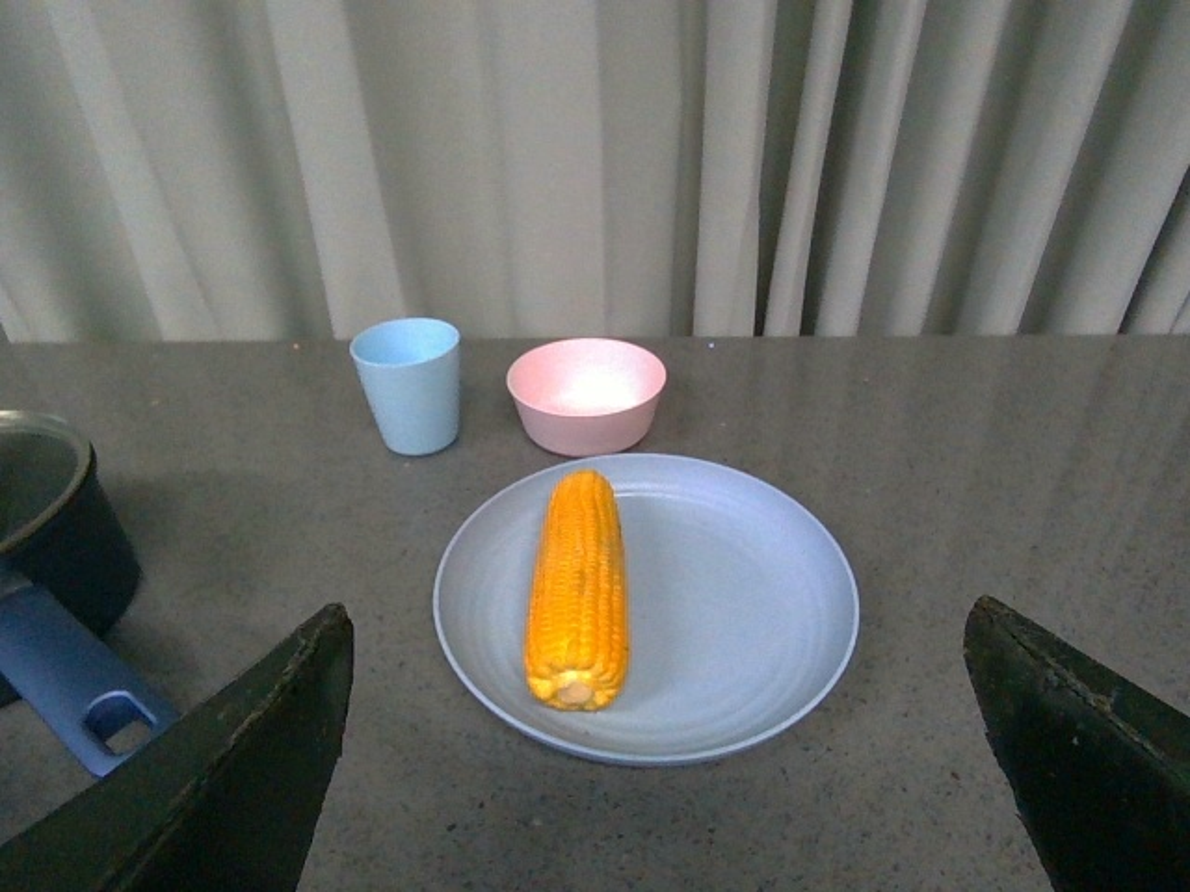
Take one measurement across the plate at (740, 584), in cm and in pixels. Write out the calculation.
True span ≈ 21.6 cm
Edges: (434, 609), (858, 609)
Apparent span = 858 − 434 = 424 px
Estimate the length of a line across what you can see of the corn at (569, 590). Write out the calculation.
True span ≈ 4.6 cm
Edges: (532, 590), (625, 590)
Apparent span = 625 − 532 = 93 px
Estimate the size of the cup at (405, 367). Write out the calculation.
True span ≈ 10.1 cm
Edges: (405, 318), (405, 454)
Apparent span = 454 − 318 = 136 px
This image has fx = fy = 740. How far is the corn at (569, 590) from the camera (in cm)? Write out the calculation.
Distance from the camera = focal length × true span ÷ apparent span = 740 × 4.6 ÷ 93 = 36.6 cm
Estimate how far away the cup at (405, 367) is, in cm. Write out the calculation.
Distance from the camera = focal length × true span ÷ apparent span = 740 × 10.1 ÷ 136 = 55.0 cm
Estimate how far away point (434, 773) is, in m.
0.333
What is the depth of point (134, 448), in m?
0.560
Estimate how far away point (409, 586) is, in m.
0.432
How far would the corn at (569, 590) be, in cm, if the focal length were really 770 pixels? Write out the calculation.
Distance from the camera = focal length × true span ÷ apparent span = 770 × 4.6 ÷ 93 = 38.1 cm
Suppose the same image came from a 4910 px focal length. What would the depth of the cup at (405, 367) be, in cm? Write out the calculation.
Distance from the camera = focal length × true span ÷ apparent span = 4910 × 10.1 ÷ 136 = 364.6 cm
